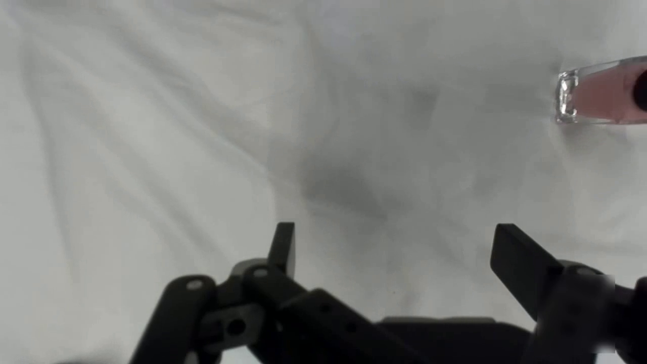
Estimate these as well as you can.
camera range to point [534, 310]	13 cm.
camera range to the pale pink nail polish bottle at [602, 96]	16 cm.
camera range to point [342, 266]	22 cm.
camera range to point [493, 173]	20 cm.
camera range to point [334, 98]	20 cm.
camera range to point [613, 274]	22 cm.
